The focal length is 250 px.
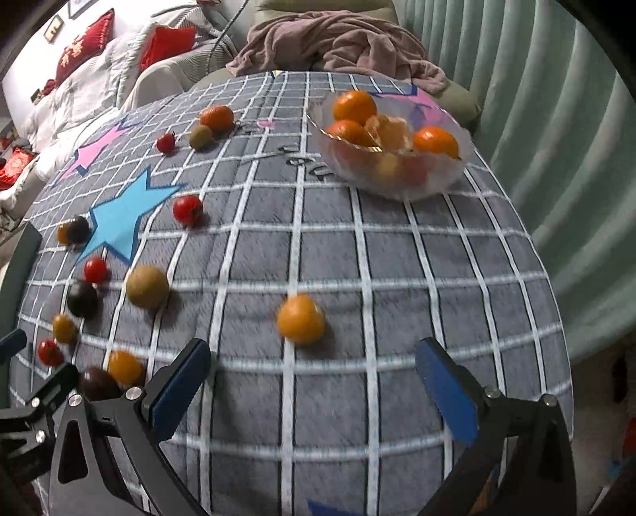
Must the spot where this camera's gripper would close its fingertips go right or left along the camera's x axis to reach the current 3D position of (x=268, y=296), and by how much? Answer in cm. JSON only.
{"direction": "left", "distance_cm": 2.4}

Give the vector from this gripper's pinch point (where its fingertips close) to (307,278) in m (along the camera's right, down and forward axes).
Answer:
(-0.004, -0.033, 0.004)

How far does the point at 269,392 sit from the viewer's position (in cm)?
10.2

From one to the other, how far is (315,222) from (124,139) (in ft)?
1.240

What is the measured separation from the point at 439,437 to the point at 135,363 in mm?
160

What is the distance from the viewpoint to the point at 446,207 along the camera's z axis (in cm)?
16.4

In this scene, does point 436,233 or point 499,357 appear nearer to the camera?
point 499,357

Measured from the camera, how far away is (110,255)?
14.5 cm

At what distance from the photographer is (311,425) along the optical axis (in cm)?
9.4

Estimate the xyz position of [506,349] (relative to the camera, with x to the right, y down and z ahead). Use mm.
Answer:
(116, 46, 106)

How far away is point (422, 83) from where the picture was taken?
528mm

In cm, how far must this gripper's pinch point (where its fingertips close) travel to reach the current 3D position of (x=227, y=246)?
7.6

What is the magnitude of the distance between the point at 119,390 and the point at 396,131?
0.230 meters

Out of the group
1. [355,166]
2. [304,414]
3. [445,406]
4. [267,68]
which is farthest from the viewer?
[267,68]

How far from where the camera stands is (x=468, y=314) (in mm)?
119

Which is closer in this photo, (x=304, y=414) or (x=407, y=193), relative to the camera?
(x=304, y=414)

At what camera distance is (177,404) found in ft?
0.234

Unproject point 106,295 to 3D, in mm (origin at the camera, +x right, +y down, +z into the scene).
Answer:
(-146, 17, 127)

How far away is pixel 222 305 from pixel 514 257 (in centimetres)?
20.2

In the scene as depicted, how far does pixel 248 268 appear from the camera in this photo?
136 mm

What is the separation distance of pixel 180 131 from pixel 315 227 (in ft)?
0.828

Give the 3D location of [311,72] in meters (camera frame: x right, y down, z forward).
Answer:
(-0.001, -0.374, 0.346)

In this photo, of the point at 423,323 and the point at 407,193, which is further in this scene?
the point at 407,193

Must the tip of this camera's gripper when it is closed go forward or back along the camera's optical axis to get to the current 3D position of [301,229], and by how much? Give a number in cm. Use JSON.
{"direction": "forward", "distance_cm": 2.3}

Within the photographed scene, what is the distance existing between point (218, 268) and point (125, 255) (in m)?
0.086

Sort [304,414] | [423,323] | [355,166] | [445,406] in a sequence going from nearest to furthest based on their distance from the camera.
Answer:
1. [445,406]
2. [304,414]
3. [423,323]
4. [355,166]

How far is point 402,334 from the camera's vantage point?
0.116 meters
